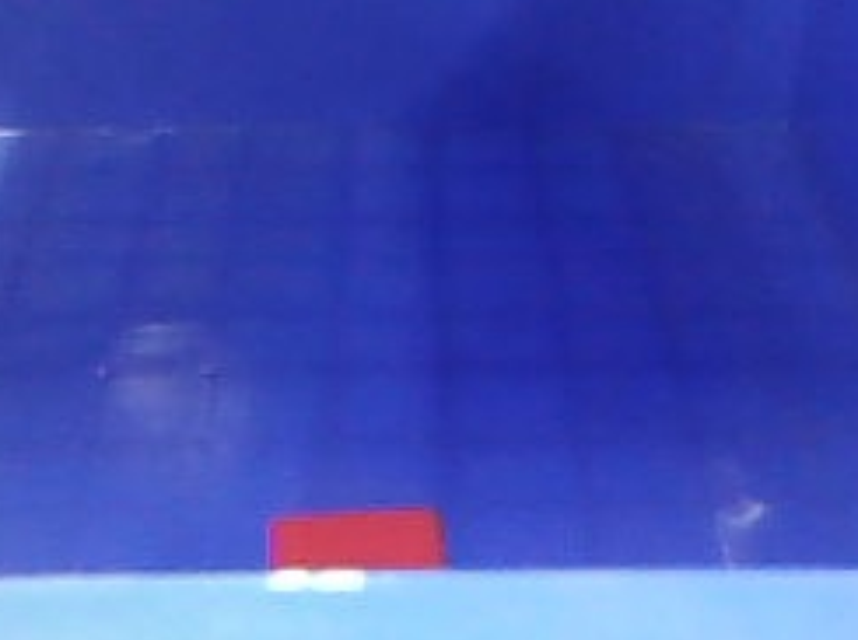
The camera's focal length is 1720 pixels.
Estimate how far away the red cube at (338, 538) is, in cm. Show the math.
Real size ~ 3.7 cm
Opposite edges: (267, 538), (446, 538)
Size in the image = 446 - 267 = 179 px
Distance from the camera = focal length * real size / size in the image = 1720 * 3.7 / 179 = 35.6 cm
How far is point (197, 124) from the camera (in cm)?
60.0
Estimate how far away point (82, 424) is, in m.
0.45
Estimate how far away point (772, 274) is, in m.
0.52
